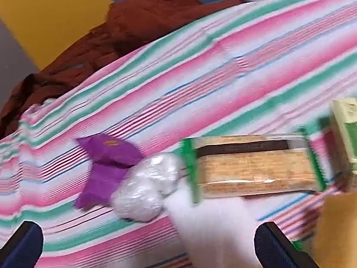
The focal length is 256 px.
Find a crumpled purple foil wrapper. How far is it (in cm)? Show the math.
Pixel: (108, 169)
Edge pixels: (110, 203), (110, 136)
Size in pixels = 203 - 136 = 67 px
True size ≈ 6.5 cm
Depth = focal length × true size / size in pixels = 256 × 6.5 / 67 = 24.8 cm
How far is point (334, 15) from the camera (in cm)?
23.7
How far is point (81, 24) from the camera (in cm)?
77.3
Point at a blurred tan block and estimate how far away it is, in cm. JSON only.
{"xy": [356, 239], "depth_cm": 9.8}
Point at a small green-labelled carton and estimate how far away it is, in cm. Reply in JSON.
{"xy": [356, 144], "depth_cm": 14.0}
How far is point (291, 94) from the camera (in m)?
0.22
